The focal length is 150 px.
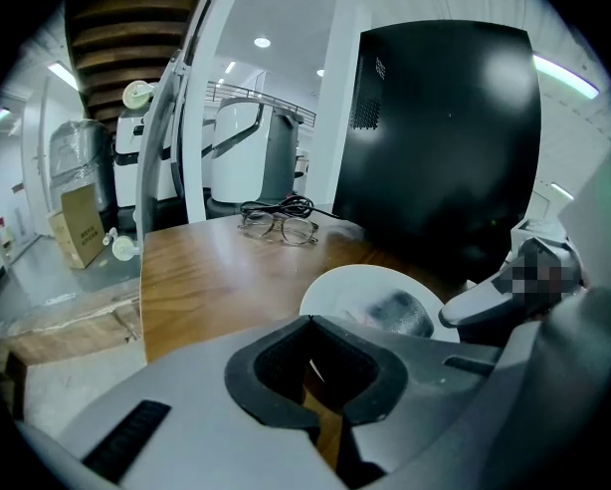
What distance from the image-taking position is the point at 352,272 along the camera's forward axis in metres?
0.183

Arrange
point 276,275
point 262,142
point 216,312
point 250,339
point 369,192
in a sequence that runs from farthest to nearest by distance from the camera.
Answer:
1. point 262,142
2. point 369,192
3. point 276,275
4. point 216,312
5. point 250,339

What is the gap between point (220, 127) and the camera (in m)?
1.044

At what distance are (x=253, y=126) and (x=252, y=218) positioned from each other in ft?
4.023

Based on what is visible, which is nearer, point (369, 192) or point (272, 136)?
point (369, 192)

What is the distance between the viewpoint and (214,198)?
133.2 centimetres

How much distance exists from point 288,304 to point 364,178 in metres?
0.315

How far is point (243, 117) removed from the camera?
3.306 ft

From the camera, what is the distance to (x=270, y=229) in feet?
1.067

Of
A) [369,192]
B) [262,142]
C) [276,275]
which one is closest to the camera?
[276,275]

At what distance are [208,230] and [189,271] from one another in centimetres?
13.6

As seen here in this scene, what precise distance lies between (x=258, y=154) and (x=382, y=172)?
49.58 inches

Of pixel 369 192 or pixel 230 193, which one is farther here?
pixel 230 193

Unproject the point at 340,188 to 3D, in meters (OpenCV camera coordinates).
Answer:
(0.092, -0.147, 0.372)

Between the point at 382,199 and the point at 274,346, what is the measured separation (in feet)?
1.106

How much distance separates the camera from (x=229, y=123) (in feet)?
3.349

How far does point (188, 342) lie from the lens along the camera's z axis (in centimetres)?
10.7

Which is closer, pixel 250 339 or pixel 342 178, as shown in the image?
pixel 250 339

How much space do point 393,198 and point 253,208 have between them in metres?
0.327

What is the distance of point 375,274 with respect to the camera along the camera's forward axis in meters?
0.186

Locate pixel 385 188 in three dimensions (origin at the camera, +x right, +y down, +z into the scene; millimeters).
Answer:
(174, -123, 292)

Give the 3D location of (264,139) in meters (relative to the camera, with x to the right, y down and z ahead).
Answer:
(-0.372, -0.933, 1.158)

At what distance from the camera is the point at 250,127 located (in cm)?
106.1
